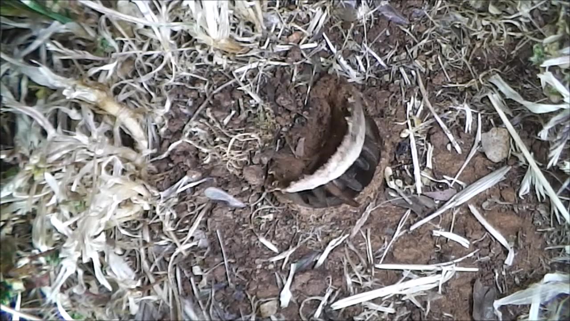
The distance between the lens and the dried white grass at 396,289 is 24.8 cm.
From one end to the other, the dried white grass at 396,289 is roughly 3.4 cm.
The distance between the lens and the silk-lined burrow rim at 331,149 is 24.5 cm.
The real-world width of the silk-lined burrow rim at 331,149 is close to 3.4 cm.
